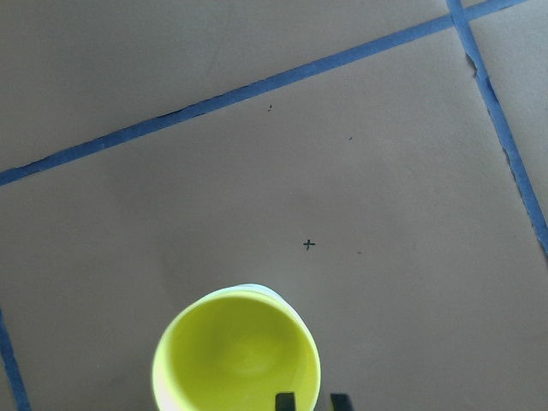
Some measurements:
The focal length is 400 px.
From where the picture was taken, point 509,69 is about 29.8 centimeters away.
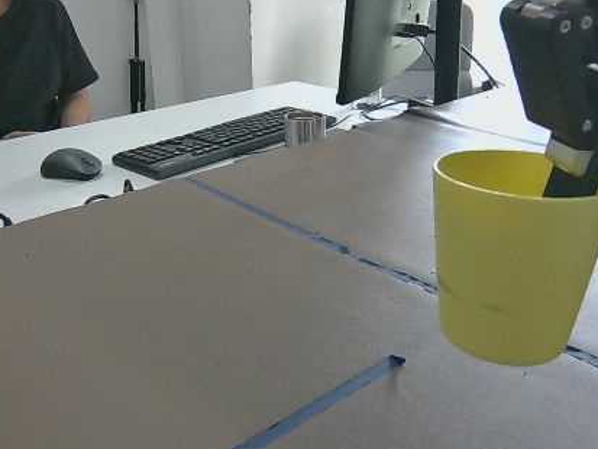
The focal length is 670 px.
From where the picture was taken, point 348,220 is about 65.7 centimeters away.
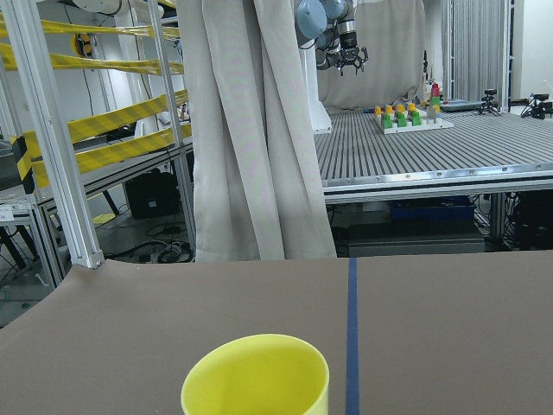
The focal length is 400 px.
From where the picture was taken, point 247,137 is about 101.4 centimeters away.
